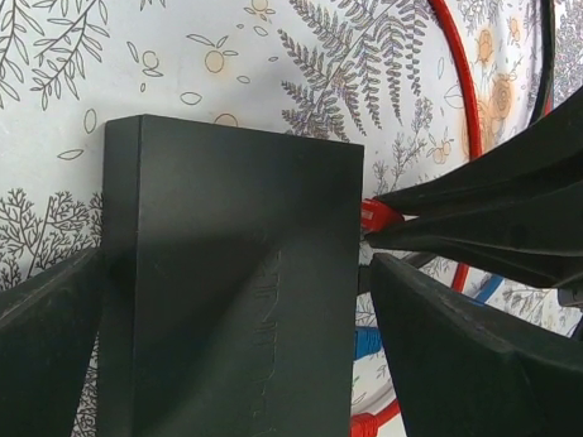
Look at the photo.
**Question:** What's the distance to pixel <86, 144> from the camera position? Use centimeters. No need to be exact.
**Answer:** 15

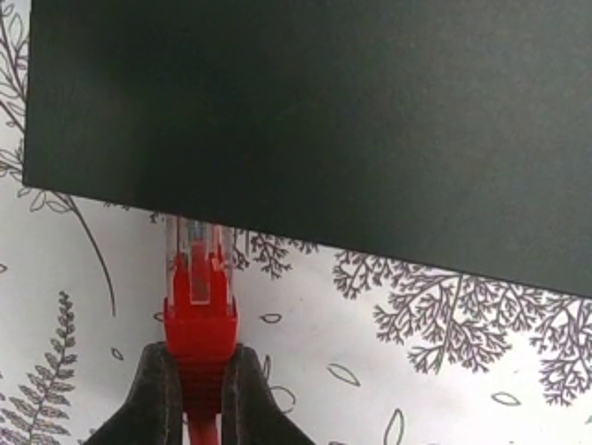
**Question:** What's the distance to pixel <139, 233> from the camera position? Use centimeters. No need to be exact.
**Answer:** 14

